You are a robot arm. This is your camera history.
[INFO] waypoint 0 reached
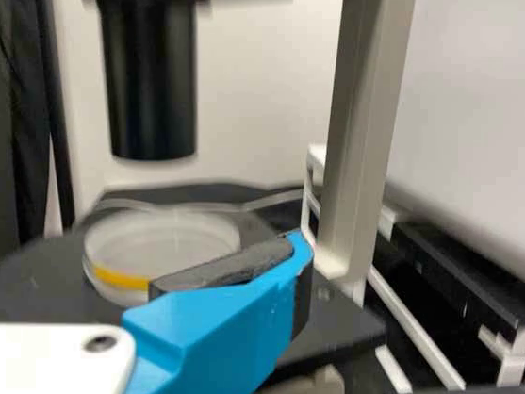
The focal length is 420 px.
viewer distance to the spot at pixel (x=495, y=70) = 27.3 cm
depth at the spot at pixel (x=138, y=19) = 16.7 cm
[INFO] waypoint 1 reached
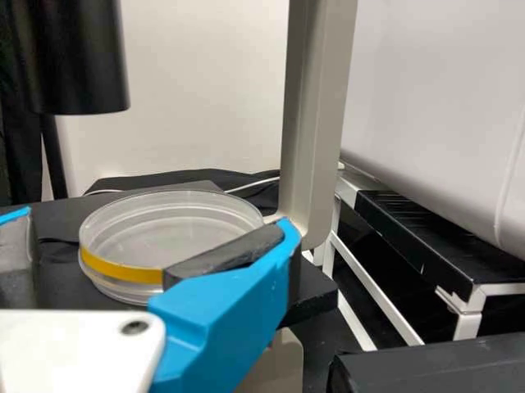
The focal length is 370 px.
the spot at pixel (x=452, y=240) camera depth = 25.1 cm
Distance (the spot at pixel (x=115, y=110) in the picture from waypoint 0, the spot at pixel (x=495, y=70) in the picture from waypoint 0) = 23.3 cm
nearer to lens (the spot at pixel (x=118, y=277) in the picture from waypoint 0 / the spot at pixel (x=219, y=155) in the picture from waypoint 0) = the spot at pixel (x=118, y=277) in the picture from waypoint 0
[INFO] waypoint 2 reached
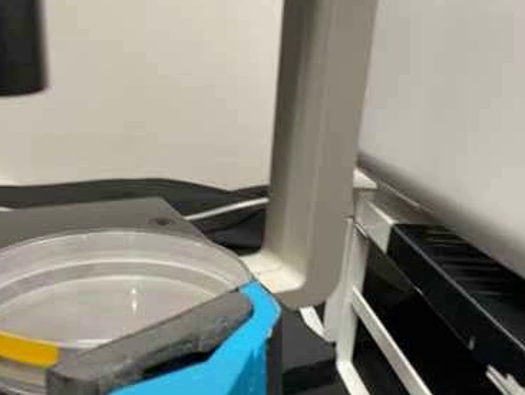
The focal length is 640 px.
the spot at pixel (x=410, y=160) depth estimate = 36.8 cm
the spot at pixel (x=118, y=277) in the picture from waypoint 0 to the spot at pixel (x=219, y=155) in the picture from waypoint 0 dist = 60.3 cm
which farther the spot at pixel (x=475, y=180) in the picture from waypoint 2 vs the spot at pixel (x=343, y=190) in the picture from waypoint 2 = the spot at pixel (x=475, y=180) in the picture from waypoint 2
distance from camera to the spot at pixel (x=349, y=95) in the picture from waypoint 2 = 25.0 cm
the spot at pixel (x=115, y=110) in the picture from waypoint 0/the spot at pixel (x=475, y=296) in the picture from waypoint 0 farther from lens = the spot at pixel (x=475, y=296) in the picture from waypoint 0
